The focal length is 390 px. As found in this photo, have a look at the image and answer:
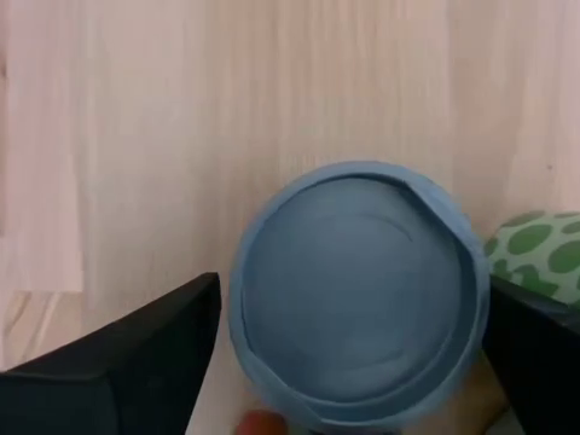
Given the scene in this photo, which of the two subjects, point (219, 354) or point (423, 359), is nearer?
point (423, 359)

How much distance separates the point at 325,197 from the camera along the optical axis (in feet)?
0.315

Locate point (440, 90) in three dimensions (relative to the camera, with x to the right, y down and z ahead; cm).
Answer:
(5.0, -4.2, 12.6)

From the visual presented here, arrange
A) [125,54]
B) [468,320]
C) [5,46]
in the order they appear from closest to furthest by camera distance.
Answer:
[468,320] → [125,54] → [5,46]

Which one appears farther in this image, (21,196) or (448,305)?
(21,196)

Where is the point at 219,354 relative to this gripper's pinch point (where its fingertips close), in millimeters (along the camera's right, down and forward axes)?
(-38, 22, 11)

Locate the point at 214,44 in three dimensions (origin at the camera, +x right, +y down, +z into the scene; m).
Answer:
(-0.022, -0.052, 0.118)

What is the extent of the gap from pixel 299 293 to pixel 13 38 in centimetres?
26.1

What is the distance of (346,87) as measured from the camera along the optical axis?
12.2cm

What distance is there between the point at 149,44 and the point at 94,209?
0.165 feet

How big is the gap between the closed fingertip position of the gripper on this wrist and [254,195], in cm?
4.0

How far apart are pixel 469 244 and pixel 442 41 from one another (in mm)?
72

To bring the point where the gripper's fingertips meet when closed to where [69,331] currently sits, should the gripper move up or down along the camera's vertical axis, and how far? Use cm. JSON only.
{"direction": "down", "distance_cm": 5.3}

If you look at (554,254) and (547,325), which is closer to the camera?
(547,325)

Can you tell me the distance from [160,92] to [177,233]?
4.2 centimetres

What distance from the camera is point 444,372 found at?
0.093 metres

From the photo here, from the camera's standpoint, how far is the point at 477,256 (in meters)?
0.094

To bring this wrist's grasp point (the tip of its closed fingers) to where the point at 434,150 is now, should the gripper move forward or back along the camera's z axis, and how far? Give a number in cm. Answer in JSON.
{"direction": "forward", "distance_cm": 1.8}

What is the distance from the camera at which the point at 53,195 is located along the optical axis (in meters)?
0.253

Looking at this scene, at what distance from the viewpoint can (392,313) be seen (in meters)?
0.099

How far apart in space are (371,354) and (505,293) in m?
0.036

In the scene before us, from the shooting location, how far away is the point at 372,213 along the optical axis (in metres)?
0.096

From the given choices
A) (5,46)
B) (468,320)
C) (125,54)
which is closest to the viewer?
(468,320)

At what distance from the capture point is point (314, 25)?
0.396 ft

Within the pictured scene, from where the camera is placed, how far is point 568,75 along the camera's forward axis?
0.131m

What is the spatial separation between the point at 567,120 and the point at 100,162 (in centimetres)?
15.4

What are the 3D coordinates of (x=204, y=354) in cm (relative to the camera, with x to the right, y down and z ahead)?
(-2.0, 3.3, 9.5)
